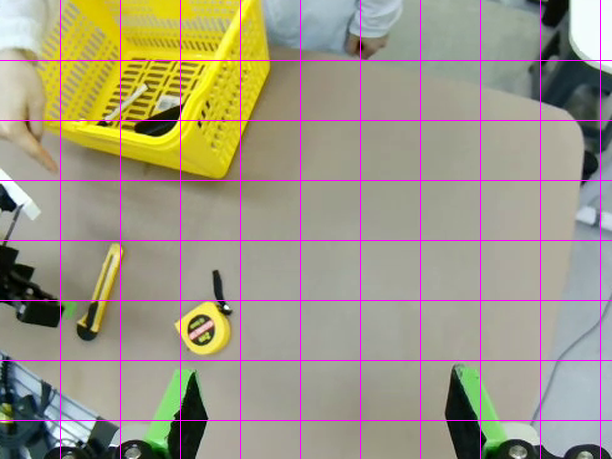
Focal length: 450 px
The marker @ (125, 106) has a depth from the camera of 25.7in.
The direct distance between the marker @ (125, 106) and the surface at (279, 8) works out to 11.2in.
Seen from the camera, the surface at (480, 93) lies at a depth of 22.5in.
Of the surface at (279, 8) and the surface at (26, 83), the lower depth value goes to the surface at (26, 83).
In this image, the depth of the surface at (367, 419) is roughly 19.3in.
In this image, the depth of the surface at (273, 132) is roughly 24.0in.
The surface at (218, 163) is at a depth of 21.9in.
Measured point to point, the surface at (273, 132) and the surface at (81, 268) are 13.6in apart.
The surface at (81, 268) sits 24.2in from the camera.
